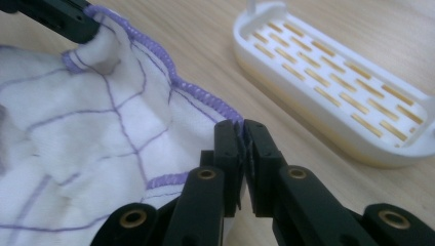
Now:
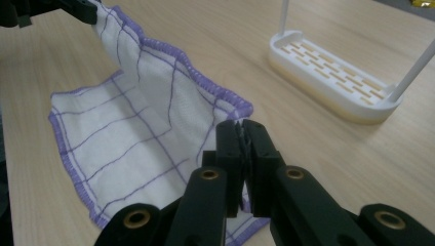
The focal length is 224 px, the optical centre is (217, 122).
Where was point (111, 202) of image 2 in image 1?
out of view
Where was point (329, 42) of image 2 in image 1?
[328, 12]
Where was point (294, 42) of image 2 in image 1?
[274, 21]
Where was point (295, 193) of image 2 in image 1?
on the gripper
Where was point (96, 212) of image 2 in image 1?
out of view
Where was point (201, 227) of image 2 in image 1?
on the gripper
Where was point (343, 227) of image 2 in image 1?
on the gripper
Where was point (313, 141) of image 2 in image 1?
hidden
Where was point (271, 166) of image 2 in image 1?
on the gripper
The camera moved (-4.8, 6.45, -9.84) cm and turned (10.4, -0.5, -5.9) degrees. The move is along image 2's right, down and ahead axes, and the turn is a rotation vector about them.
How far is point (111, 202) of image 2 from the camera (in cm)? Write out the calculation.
In image 1: out of view, so can't triangulate
Depth: about 19.3 cm
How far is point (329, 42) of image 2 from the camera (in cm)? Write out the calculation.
In image 1: (328, 12)
Lens distortion: small
Corrected for the turn = (328, 12) rotated by (-10.4, 0.5, 5.9) degrees = (331, 69)
Shift in y = 69 - 42 = 27 px
Pixels from centre = 69 - 122 = -53 px
Depth = (focal length * move down - pixels from centre * move ahead) / shift = (224 * 6.45 - (-53) * (-9.84)) / 27 = (1444.8 - 521.52) / 27 = 923.28 / 27 = 34.2 cm
